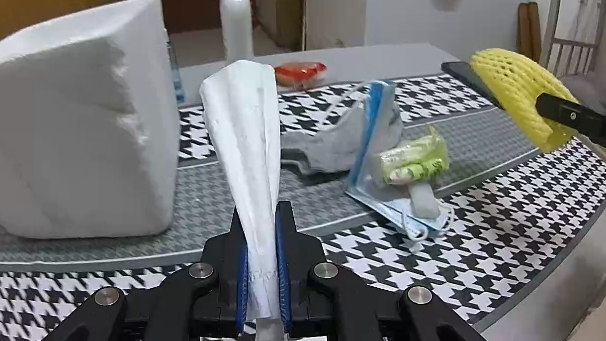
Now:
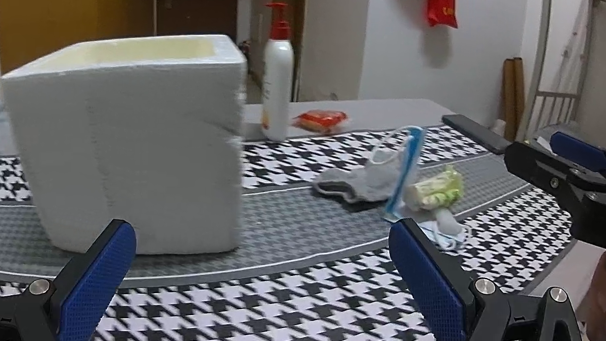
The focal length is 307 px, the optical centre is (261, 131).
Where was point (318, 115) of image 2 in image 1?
[292, 67]
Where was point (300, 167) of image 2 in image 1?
hidden
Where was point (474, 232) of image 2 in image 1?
[461, 212]
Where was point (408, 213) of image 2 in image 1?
[374, 189]
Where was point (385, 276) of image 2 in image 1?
hidden
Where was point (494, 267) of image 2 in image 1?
[480, 262]
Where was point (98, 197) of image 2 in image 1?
[23, 187]
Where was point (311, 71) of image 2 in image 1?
[317, 18]
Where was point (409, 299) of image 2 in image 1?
hidden
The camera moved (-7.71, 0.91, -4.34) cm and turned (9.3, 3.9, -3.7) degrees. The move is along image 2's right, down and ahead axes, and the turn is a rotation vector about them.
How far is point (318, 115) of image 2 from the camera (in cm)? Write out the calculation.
In image 1: (292, 67)
Lens distortion: small
Without the rotation = (292, 67) rotated by (-9.3, -3.9, 3.7) degrees = (273, 119)
Shift in x = 273 - 318 = -45 px
Pixels from centre = 273 - 261 = 12 px
Depth = (focal length · move right - pixels from centre · move ahead) / shift = (307 · (-7.71) - 12 · (-4.34)) / (-45) = (-2366.97 - (-52.08)) / (-45) = -2314.89 / (-45) = 51.4 cm
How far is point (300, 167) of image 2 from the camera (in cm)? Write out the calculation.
In image 1: hidden, so can't triangulate
Depth ≈ 39.3 cm
